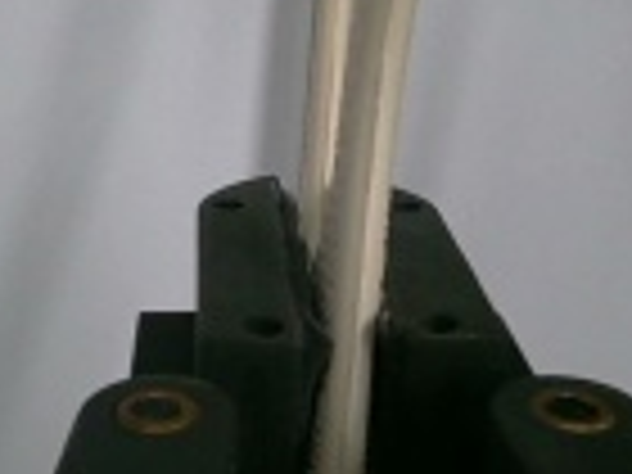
Give an estimate of the distance between pixel (24, 462) and pixel (440, 133).
[A] 47 mm [B] 102 mm
[B]
I want to know how far pixel (255, 209) is from pixel (106, 160).
[A] 127 mm [B] 61 mm
[B]
How far is pixel (440, 133) from me, looking through this camera?
[A] 608 mm [B] 111 mm [C] 196 mm [D] 345 mm
[C]
At what distance from the camera does pixel (106, 160) appear?
[A] 164 mm [B] 56 mm [C] 114 mm [D] 80 mm
[A]
What distance separates pixel (24, 462) from the camera?
[A] 142 mm [B] 207 mm [C] 302 mm
[A]
